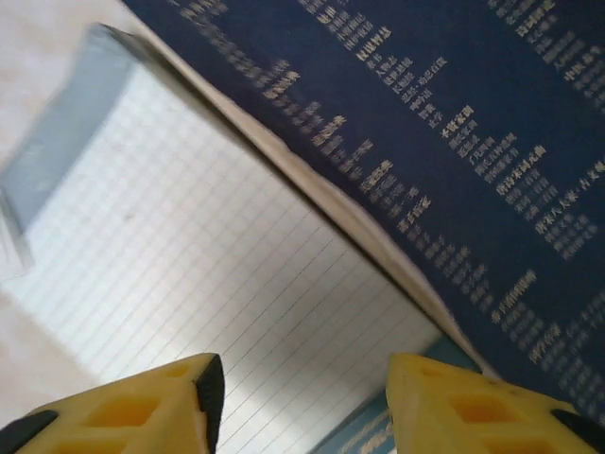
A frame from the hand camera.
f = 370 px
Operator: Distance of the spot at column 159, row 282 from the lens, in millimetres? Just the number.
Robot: 117
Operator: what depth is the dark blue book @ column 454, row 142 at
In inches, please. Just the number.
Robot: 3.9
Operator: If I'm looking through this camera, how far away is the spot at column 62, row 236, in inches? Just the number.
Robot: 4.7
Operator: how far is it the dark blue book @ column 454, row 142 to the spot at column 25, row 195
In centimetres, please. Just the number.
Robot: 13.2
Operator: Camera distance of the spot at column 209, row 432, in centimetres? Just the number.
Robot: 8.5
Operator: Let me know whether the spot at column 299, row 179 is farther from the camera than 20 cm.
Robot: No.
